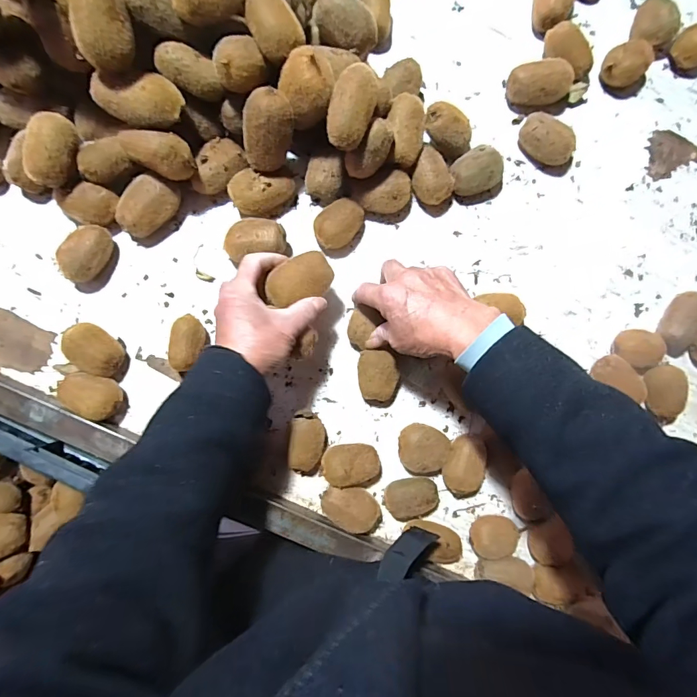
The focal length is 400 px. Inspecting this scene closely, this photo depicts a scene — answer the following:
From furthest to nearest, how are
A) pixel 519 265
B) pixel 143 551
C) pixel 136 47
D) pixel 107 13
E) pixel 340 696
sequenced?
pixel 519 265
pixel 136 47
pixel 107 13
pixel 143 551
pixel 340 696

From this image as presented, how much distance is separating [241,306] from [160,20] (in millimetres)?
294

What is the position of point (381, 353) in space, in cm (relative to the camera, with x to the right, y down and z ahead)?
(3.8, 0.6, 46.3)

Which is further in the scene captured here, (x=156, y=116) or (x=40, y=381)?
(x=40, y=381)

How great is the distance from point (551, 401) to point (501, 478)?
0.742 feet

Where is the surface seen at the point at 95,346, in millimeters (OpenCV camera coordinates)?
(-276, -3, 440)

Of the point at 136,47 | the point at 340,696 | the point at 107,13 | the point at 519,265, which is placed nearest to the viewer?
the point at 340,696

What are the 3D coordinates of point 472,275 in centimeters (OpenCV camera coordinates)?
(15.6, -9.2, 50.9)

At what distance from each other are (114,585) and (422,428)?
1.042 feet

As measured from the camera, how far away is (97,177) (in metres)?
0.44

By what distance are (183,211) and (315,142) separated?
0.585ft

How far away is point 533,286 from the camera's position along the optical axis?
20.39 inches

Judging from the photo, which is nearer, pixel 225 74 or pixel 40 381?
pixel 225 74

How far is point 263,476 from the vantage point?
1.514 feet

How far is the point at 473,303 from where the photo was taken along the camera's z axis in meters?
0.37

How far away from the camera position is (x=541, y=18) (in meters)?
0.52

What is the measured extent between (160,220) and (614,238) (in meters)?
0.57

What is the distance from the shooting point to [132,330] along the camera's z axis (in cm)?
47.5

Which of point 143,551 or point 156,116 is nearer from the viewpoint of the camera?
point 143,551

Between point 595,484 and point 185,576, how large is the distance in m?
0.30

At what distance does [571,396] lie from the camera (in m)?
0.31

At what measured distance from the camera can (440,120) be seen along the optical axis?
0.46 metres

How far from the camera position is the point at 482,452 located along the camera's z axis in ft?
1.54
